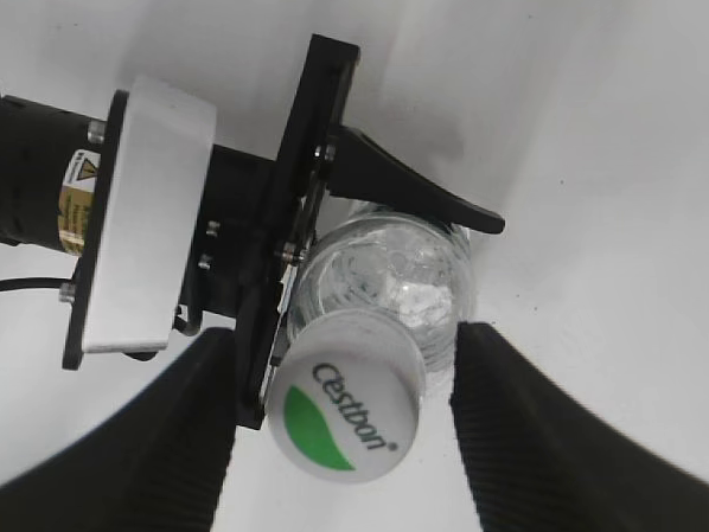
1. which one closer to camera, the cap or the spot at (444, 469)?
The cap
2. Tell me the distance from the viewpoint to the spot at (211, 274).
About 5.5 in
